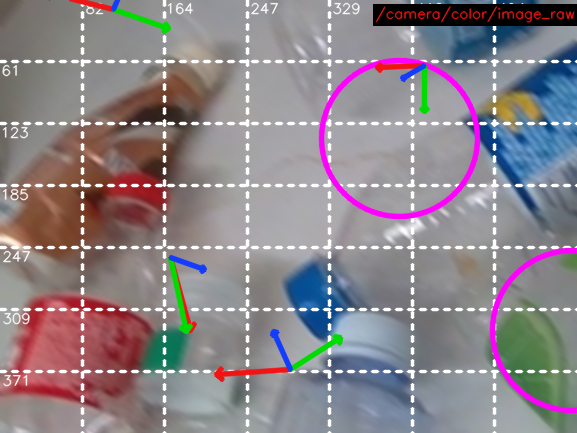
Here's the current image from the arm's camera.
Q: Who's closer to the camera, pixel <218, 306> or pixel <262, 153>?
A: Pixel <218, 306>
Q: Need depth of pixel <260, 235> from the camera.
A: 41.6 cm
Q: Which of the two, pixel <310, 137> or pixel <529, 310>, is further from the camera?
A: Pixel <310, 137>
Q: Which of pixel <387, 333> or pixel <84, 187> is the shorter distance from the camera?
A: Pixel <387, 333>
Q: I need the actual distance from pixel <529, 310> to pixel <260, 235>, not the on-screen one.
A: 19.1 cm
